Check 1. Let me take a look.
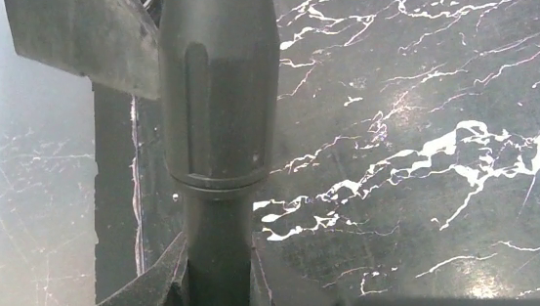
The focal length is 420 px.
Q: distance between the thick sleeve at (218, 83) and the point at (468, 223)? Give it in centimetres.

Approx. 28.1cm

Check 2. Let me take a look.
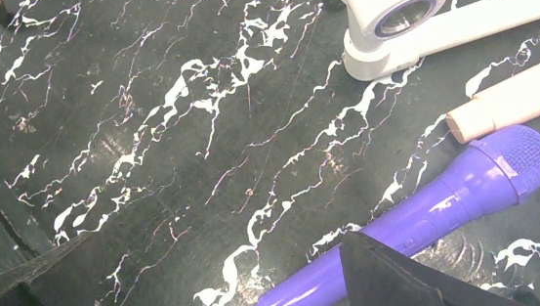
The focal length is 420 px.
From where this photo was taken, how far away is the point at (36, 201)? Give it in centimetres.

Approx. 38.0cm

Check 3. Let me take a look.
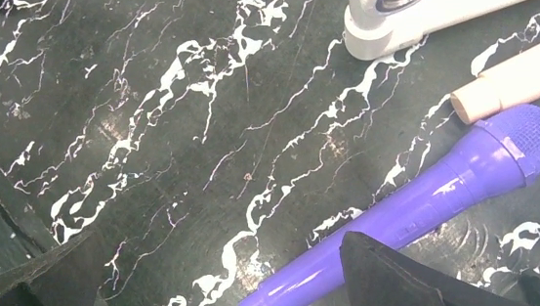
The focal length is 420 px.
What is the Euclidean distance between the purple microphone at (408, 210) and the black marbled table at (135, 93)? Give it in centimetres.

Approx. 24.5cm

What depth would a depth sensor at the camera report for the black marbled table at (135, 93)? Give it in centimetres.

Approx. 37.1cm

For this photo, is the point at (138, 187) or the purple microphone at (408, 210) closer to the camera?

The purple microphone at (408, 210)

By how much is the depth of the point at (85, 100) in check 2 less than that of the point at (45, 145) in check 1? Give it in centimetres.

10.8cm

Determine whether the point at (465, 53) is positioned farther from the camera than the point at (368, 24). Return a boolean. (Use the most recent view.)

True

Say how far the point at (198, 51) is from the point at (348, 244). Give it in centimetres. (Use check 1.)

Approx. 27.7cm

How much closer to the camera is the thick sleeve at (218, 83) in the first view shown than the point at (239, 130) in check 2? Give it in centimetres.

27.6cm

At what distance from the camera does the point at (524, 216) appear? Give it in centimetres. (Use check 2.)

Approx. 30.7cm

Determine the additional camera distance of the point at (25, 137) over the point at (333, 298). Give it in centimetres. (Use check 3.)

Approx. 7.7cm

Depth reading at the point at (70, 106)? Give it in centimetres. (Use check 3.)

Approx. 38.2cm

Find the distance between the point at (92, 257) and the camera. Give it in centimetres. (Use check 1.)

Approx. 40.2cm

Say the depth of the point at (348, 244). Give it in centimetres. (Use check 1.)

Approx. 33.1cm

